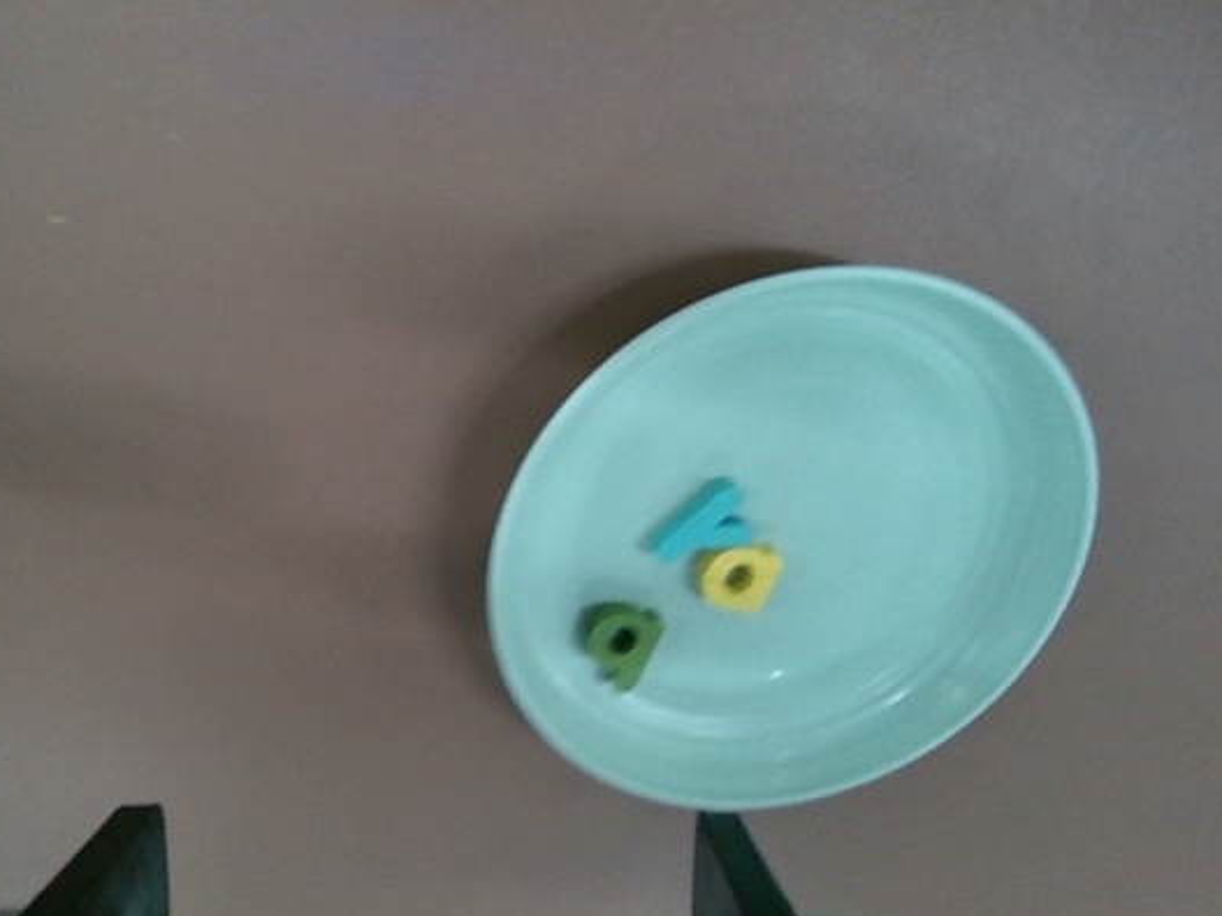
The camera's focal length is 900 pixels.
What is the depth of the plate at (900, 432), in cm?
27.8
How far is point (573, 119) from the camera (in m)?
0.246
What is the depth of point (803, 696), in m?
0.337
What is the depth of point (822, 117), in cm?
25.2
